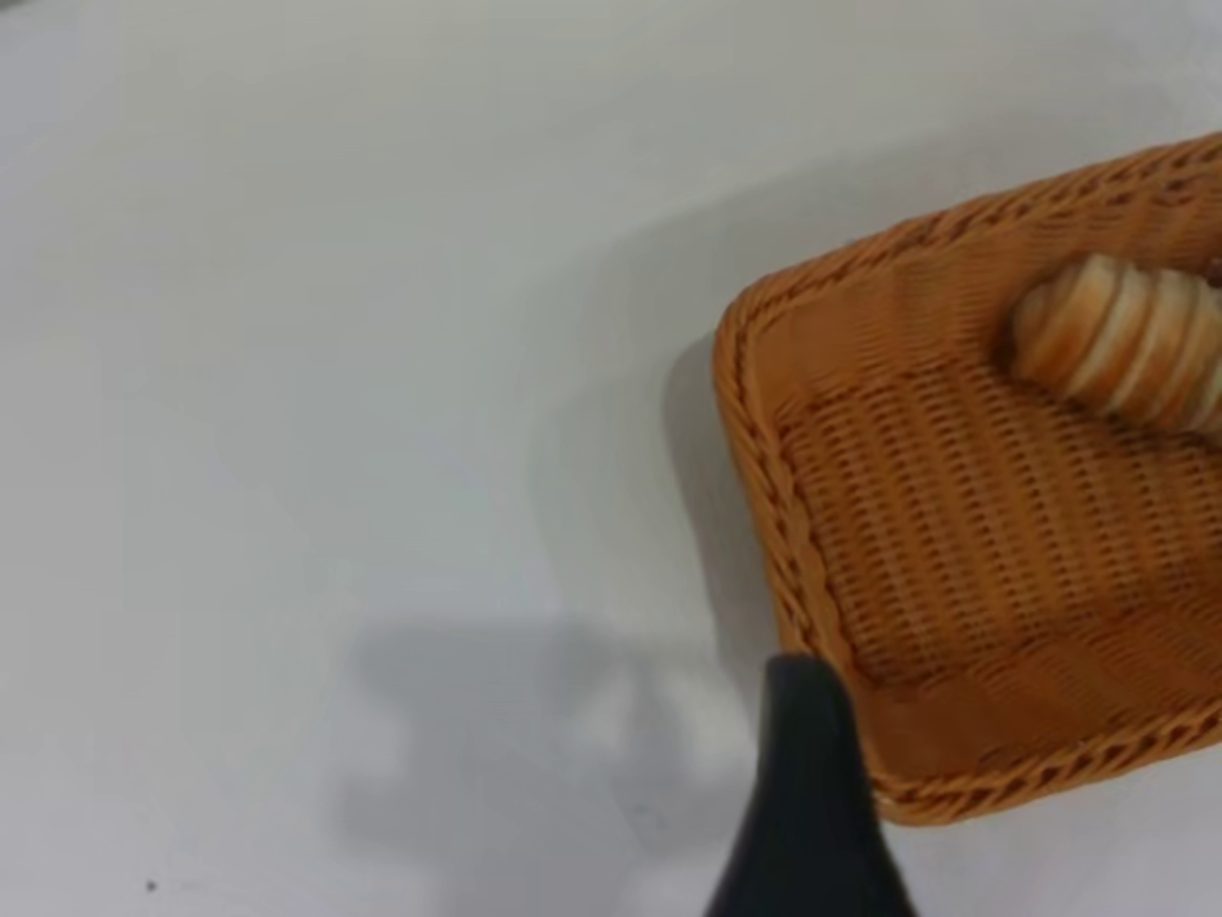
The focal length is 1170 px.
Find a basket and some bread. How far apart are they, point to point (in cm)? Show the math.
Basket: pixel (995, 554), depth ≈ 49.4 cm
Bread: pixel (1121, 339), depth ≈ 45.7 cm
Offset across the image ≈ 9.4 cm
Depth offset = 49.4 - 45.7 = 3.7 cm
Total distance = sqrt(offset across the image^2 + depth offset^2) = sqrt(9.4^2 + 3.7^2) = 10.1 cm
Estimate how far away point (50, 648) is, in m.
0.481
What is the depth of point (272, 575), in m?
0.491
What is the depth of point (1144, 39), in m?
0.556
